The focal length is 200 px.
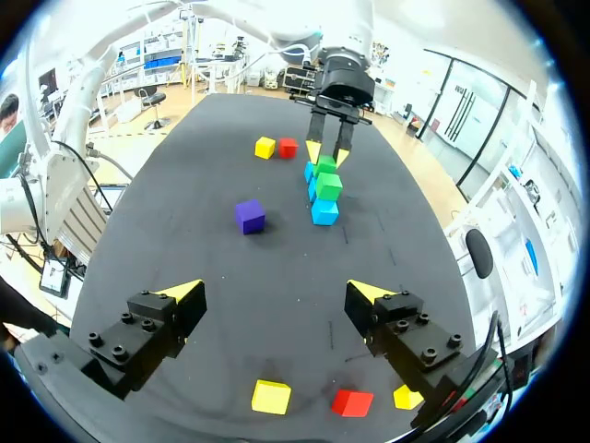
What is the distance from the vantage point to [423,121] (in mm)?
3488

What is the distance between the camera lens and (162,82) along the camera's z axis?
9.607 ft

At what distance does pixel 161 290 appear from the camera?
187 millimetres

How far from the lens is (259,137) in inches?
17.02

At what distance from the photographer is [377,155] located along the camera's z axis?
1.644ft

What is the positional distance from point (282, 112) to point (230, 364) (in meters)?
0.64

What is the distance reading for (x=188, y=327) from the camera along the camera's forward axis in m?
0.07

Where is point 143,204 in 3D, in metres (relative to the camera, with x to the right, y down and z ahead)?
(-0.224, -0.017, 0.257)

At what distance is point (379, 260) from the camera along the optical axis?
271 millimetres

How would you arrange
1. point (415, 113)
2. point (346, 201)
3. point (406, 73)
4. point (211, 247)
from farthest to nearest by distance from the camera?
point (415, 113), point (406, 73), point (346, 201), point (211, 247)

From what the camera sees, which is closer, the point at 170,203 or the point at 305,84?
the point at 170,203

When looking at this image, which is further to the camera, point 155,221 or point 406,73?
point 406,73

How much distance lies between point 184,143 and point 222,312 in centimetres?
35.9

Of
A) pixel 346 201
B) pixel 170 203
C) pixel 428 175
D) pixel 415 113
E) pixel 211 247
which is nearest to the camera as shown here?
pixel 211 247

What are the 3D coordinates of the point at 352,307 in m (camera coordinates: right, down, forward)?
(0.036, 0.048, 0.088)

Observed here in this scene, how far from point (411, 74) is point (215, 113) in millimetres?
5234

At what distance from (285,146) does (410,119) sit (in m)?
4.88

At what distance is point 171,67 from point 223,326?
4.69 metres

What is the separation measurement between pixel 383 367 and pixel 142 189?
1.490 ft

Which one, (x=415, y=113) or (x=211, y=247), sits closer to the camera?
(x=211, y=247)

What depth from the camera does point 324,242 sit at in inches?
10.86

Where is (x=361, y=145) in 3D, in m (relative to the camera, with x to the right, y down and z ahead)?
(0.237, -0.206, 0.519)

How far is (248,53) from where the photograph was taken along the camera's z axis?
2.86 m
